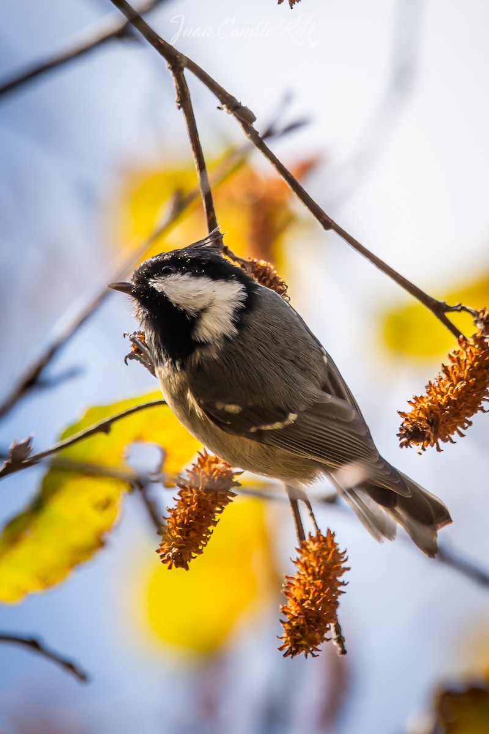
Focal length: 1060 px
[request] Tell me the distance from the camera to the bare branch at (194, 145). (Unit: meters) Roughly is fine. Leave out the unit.
[reply] 0.23
[request] Tell me the distance from the camera to the point at (169, 301). (Unit: meters) Roughly is fine. Leave out the unit.
[reply] 0.27
[request] Tell me the distance from the camera to the small bird perched at (268, 389). (Unit: meters) Roughly is fine. Leave out the unit.
[reply] 0.27
[request] Tell me the distance from the camera to the point at (274, 196). (Unit: meters) Roughly is fine. Leave out the unit.
[reply] 0.31
